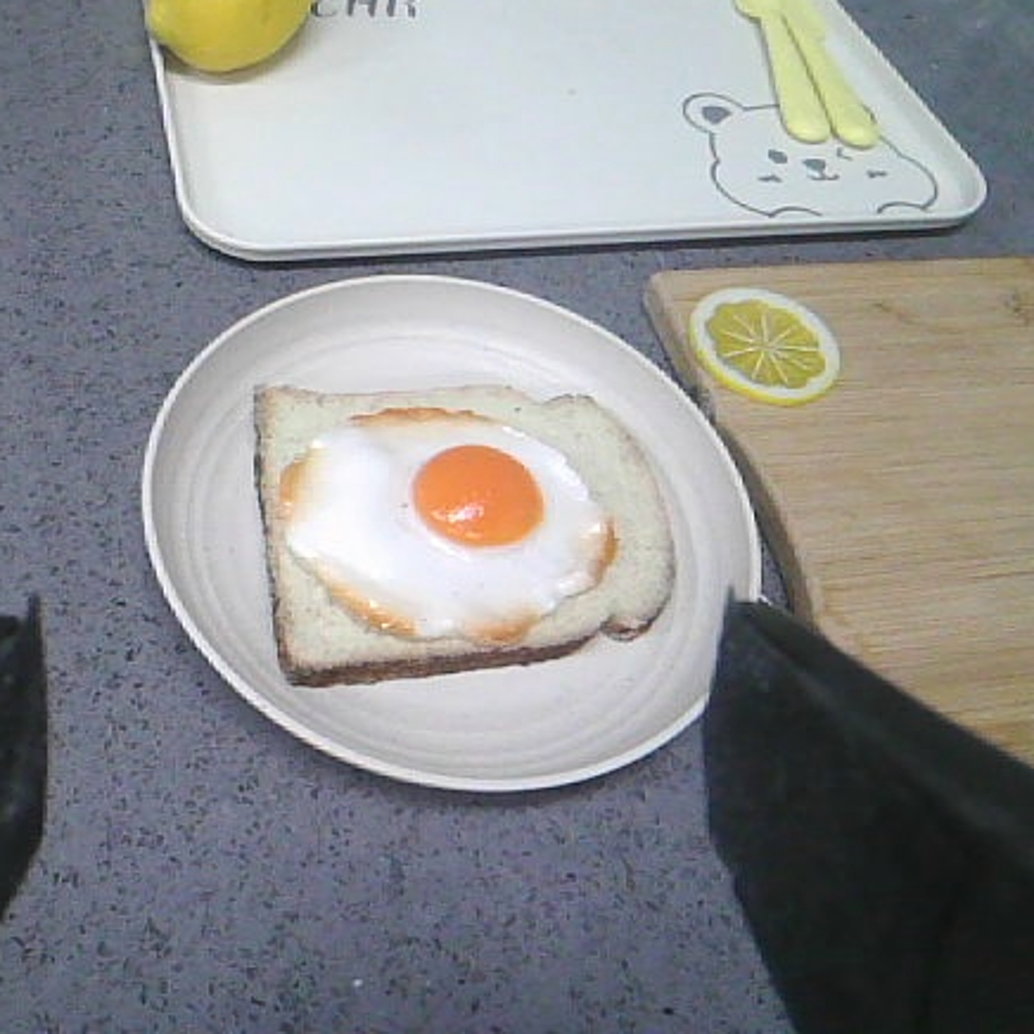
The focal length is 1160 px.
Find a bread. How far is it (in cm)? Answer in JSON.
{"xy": [326, 648], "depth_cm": 34.1}
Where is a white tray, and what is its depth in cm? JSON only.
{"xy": [525, 79], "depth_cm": 57.6}
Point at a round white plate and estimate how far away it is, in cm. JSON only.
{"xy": [567, 719], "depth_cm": 35.1}
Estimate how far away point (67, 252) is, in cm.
45.7
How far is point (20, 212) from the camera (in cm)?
46.8
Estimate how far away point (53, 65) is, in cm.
53.3
